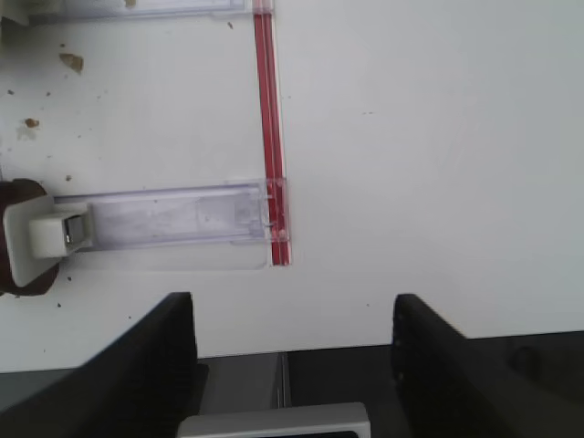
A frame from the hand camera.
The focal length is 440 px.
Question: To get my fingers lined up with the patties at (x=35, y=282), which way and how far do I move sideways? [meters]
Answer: left: 0.133 m

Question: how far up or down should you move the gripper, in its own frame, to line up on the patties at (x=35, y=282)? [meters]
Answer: down: 0.048 m

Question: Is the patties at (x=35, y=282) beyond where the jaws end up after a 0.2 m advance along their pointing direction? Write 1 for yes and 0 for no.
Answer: 0

